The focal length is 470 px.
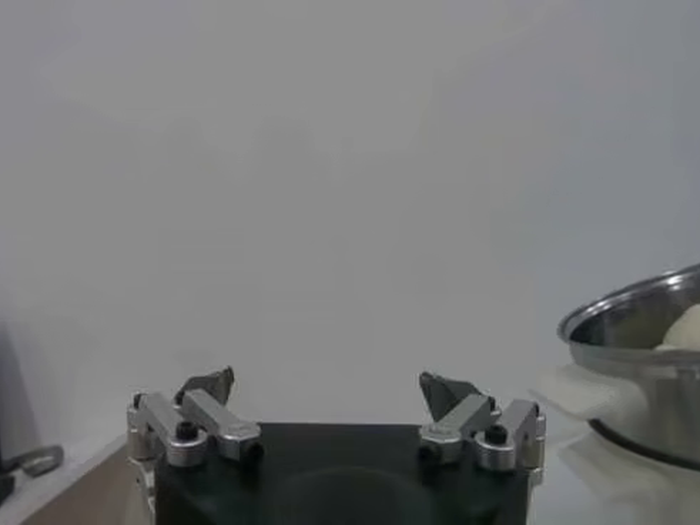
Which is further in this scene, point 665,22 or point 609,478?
point 665,22

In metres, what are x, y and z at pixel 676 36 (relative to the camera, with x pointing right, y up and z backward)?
(0.450, 0.313, -0.686)

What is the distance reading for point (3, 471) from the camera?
1.917 feet

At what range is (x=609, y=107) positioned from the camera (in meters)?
0.688

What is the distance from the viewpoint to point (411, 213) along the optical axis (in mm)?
692

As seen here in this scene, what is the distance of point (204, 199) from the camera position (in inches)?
27.40

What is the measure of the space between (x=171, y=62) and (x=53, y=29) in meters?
0.204

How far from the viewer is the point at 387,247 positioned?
69.3 cm

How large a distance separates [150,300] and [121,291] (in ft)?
0.158

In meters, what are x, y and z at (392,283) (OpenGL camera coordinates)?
(0.061, -0.030, -0.694)

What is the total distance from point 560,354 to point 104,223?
2.322 feet

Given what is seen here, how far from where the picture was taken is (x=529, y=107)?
690 mm

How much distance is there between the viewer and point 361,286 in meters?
0.694

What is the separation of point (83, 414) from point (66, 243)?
0.889 feet

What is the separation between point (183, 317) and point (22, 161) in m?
0.361

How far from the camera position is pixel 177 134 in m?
0.696

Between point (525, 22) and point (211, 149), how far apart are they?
491 mm

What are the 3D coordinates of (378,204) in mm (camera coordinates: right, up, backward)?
(40, 84, -693)

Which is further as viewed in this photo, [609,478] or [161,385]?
[161,385]

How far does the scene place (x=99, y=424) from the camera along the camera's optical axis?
70.0 cm
